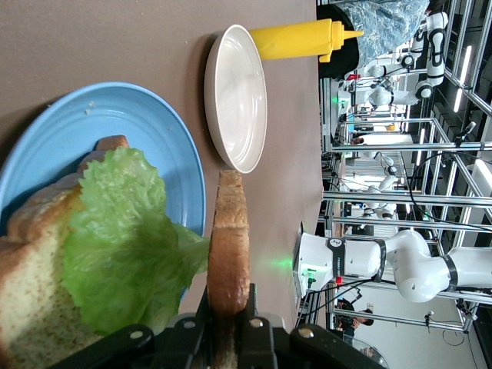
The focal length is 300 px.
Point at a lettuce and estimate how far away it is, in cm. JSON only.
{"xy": [131, 261], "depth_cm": 18.4}
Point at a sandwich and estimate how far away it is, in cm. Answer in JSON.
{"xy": [96, 261], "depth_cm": 16.1}
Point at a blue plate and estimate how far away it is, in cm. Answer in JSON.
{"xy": [100, 111], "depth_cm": 21.5}
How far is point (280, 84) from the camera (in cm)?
72.1
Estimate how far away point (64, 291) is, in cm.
15.2
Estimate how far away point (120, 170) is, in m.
0.189
